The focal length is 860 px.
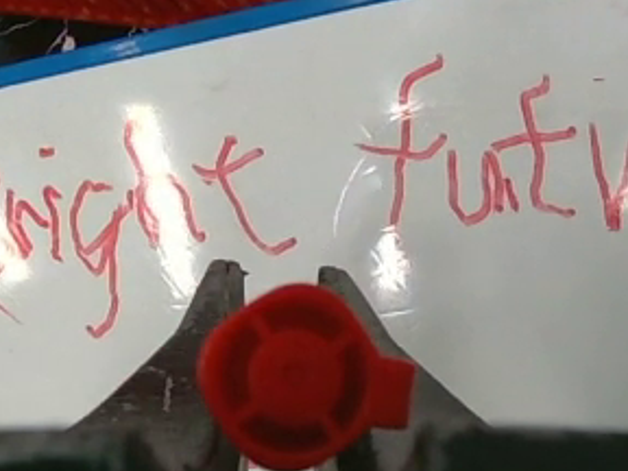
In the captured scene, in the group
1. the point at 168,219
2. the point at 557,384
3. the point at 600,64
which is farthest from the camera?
the point at 168,219

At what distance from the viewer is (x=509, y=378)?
0.22 m

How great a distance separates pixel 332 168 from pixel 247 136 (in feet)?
0.08

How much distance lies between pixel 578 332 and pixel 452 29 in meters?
0.08

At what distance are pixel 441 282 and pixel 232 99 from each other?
7.2 cm

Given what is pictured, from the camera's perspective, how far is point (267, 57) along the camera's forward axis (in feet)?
0.72

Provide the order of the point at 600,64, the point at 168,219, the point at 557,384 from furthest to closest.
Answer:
the point at 168,219 > the point at 557,384 > the point at 600,64

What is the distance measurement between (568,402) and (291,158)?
3.66 inches

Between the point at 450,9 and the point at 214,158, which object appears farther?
the point at 214,158

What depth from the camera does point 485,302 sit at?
216 millimetres

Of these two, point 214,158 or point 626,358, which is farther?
point 214,158

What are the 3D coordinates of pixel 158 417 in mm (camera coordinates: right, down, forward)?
(-15, 18, 85)

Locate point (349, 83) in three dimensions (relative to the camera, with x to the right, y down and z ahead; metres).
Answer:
(0.009, -0.038, 0.213)

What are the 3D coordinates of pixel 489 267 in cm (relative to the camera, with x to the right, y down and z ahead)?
(4.4, 0.8, 21.4)

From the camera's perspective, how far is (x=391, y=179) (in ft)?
0.71

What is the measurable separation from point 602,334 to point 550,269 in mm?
20

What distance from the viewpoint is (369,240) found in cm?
22.2

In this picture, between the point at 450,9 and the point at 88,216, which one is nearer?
the point at 450,9

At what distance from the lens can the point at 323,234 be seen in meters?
0.23

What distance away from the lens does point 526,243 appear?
8.25 inches

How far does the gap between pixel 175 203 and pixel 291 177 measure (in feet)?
0.12

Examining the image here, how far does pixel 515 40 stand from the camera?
19.9cm

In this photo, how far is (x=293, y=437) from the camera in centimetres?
7.2
